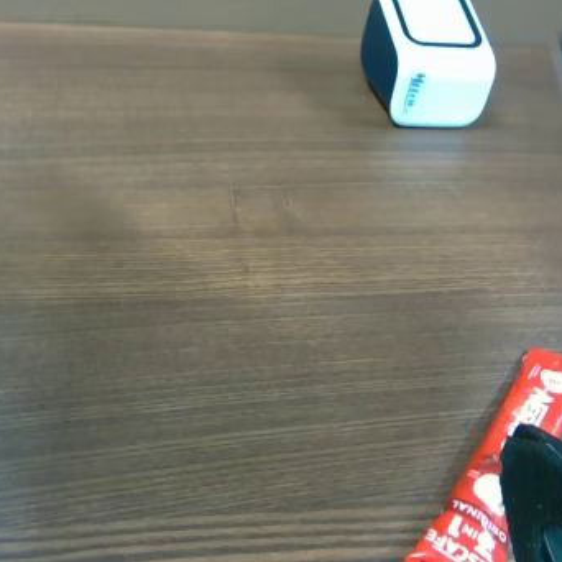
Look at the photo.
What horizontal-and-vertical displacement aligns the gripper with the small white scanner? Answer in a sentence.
Shift 15.9 cm right and 3.9 cm up.
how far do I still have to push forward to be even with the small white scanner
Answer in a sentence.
I'd say 39.3 cm.
